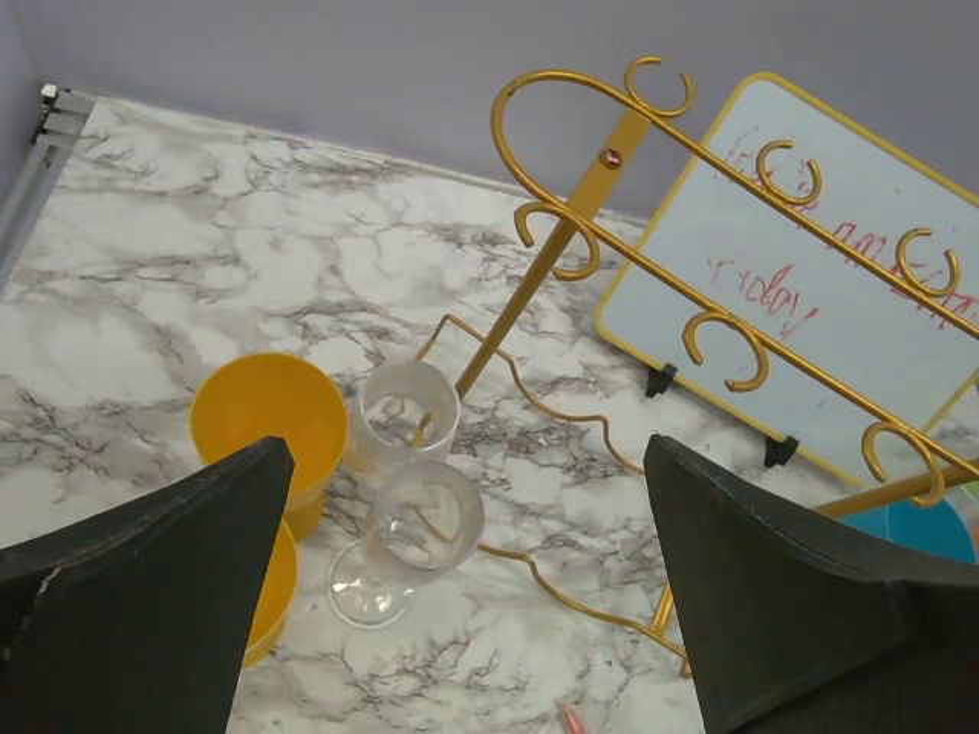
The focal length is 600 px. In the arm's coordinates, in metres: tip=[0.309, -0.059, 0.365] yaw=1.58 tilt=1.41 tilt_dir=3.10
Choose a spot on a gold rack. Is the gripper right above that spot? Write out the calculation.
Gold rack: pixel (575, 213)
Where the gripper would land: (331, 631)
Error right in the image ≈ 0.045 m
Error up in the image ≈ 0.111 m
Image right, in the arm's axes = (cos(yaw), sin(yaw)) = (cos(1.58), sin(1.58)) = (-0.009, 1.000)
Image up, in the arm's axes = (-sin(yaw), cos(yaw)) = (-1.000, -0.009)
Move = error right × image right + error up × image up = 0.045 × (-0.009, 1.000) + 0.111 × (-1.000, -0.009) = (-0.111, 0.044) m
Goal = tip + move = (0.309, -0.059) + (-0.111, 0.044) = (0.198, -0.015) m
Length of the move = √((-0.111)² + 0.044²) = 0.119 m
Lined up (within 0.02 m)? 0.119 ≥ 0.02, so no
